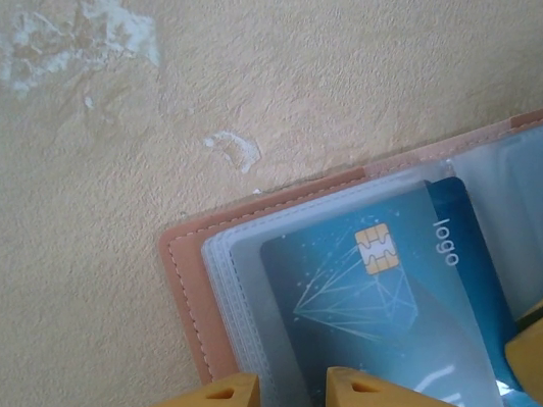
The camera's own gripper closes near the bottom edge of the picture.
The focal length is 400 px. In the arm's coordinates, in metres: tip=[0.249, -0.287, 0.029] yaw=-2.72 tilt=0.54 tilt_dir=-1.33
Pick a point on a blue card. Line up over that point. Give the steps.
Blue card: at (387, 290)
Where the gripper would land: (288, 383)
Error right in the picture ≈ 0.025 m
Error up in the picture ≈ 0.023 m
Picture right, in the arm's axes = (cos(yaw), sin(yaw)) = (cos(-2.72), sin(-2.72)) = (-0.912, -0.409)
Picture up, in the arm's axes = (-sin(yaw), cos(yaw)) = (0.409, -0.912)
Move = error right × picture right + error up × picture up = 0.025 × (-0.912, -0.409) + 0.023 × (0.409, -0.912) = (-0.013, -0.031) m
Goal = tip + move = (0.249, -0.287) + (-0.013, -0.031) = (0.236, -0.318) m
Distance to move = √((-0.013)² + (-0.031)²) = 0.034 m
Lined up before the move (within 0.02 m)? 0.034 ≥ 0.02, so no
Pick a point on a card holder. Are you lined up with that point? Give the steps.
Card holder: at (509, 152)
Where the gripper would land: (288, 383)
Error right in the picture ≈ 0.059 m
Error up in the picture ≈ 0.059 m
Picture right, in the arm's axes = (cos(yaw), sin(yaw)) = (cos(-2.72), sin(-2.72)) = (-0.912, -0.409)
Picture up, in the arm's axes = (-sin(yaw), cos(yaw)) = (0.409, -0.912)
Move = error right × picture right + error up × picture up = 0.059 × (-0.912, -0.409) + 0.059 × (0.409, -0.912) = (-0.030, -0.078) m
Goal = tip + move = (0.249, -0.287) + (-0.030, -0.078) = (0.219, -0.365) m
Distance to move = √((-0.030)² + (-0.078)²) = 0.084 m
Lined up (within 0.02 m)? 0.084 ≥ 0.02, so no
